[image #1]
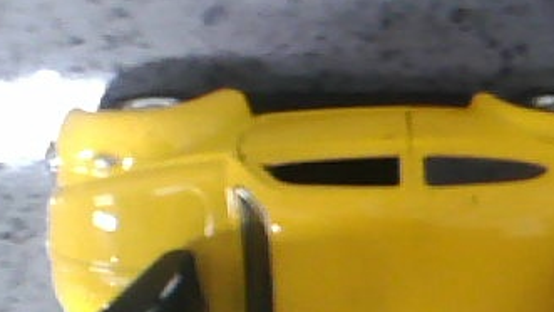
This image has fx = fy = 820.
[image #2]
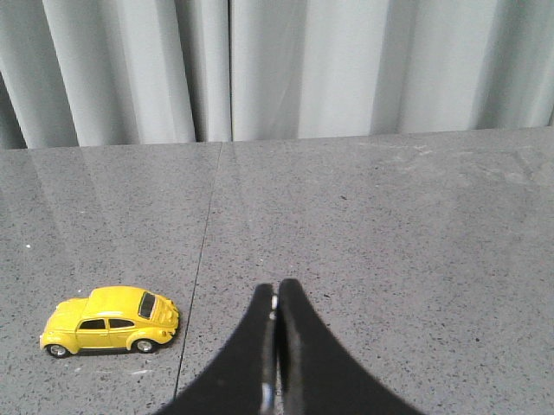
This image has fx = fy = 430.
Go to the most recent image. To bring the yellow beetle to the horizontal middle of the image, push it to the right.
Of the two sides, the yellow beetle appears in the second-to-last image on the right.
